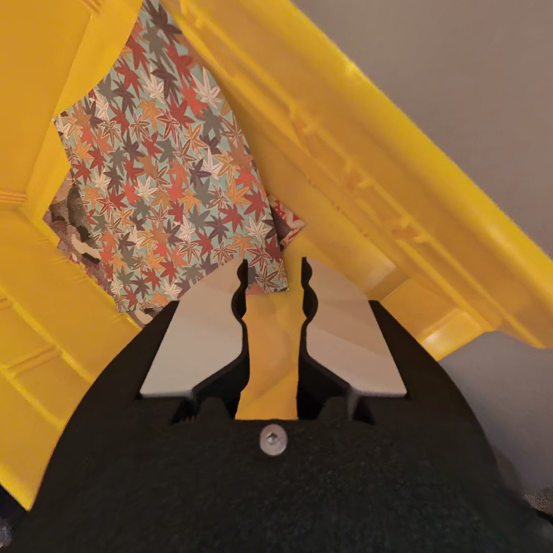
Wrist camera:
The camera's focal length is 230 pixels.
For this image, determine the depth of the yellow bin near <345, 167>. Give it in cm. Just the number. 7.4
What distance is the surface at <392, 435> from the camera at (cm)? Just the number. 4.9
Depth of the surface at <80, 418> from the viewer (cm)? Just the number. 5.6
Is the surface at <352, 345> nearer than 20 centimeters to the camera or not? yes
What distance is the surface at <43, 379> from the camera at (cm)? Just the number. 14.4
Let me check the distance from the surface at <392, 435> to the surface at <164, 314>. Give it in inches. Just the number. 3.1
